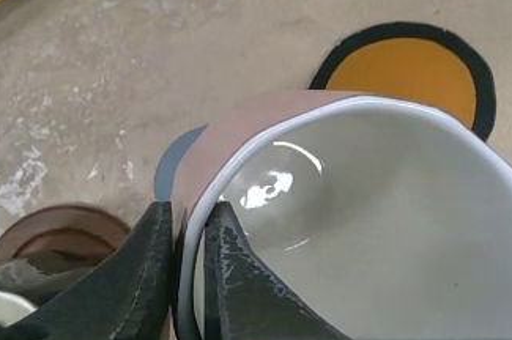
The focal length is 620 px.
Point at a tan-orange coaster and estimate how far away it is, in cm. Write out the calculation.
Pixel: (419, 63)
Opposite edges: (335, 45), (494, 93)
Apparent size = sqrt((494 - 335)^2 + (93 - 45)^2) = 166 px
Physical size ≈ 8.1 cm
Distance = focal length * physical size / apparent size = 620 * 8.1 / 166 = 30.3 cm
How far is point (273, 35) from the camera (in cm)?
30.7
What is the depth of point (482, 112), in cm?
30.0
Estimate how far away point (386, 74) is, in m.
0.303
